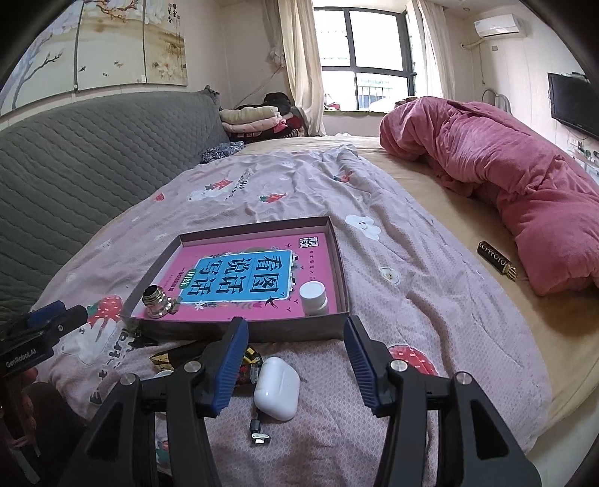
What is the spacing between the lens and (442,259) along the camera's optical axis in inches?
12.47

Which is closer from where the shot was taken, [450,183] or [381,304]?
[381,304]

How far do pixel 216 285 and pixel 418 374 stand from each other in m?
0.30

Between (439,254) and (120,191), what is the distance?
107.1 cm

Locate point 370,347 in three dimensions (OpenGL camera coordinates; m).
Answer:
(0.031, -0.036, -0.089)

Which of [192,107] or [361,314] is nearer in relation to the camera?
[361,314]

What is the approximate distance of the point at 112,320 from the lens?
0.27 meters

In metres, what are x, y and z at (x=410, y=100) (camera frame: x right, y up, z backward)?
(1.437, 2.073, -2.133)

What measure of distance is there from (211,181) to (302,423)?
0.85 m

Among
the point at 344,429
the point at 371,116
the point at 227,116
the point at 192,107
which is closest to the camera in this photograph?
the point at 344,429

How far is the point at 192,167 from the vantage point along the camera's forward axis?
4.056 ft

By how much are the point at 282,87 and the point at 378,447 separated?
3.11m

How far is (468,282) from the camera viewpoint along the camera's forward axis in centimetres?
27.0

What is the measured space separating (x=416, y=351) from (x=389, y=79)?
12.952 ft

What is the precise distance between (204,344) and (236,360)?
0.16m

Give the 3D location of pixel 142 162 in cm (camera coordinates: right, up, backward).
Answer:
(-73.2, 47.4, -82.8)

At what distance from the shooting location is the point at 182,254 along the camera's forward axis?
41.4 cm

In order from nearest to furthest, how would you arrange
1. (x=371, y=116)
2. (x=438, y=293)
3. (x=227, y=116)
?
(x=438, y=293)
(x=227, y=116)
(x=371, y=116)

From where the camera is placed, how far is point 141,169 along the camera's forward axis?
823 millimetres

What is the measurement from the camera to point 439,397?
6.1 centimetres

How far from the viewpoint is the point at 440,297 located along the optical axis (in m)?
0.26

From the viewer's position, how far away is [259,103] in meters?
2.30

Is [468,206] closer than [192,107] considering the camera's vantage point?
Yes
